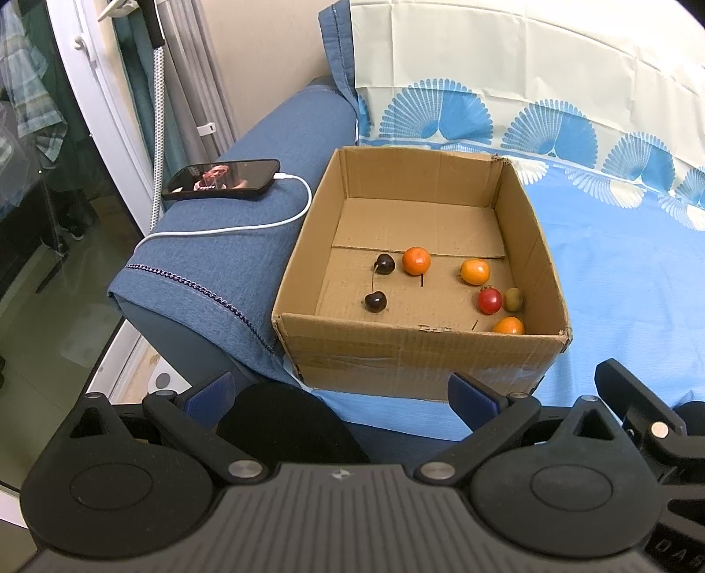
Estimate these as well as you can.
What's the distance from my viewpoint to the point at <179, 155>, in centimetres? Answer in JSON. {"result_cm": 75.2}
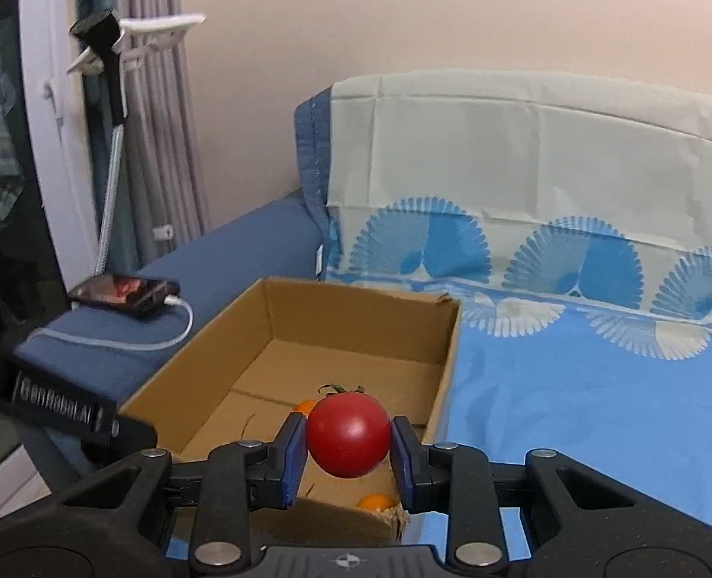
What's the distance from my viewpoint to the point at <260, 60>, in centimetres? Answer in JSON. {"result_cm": 98.9}
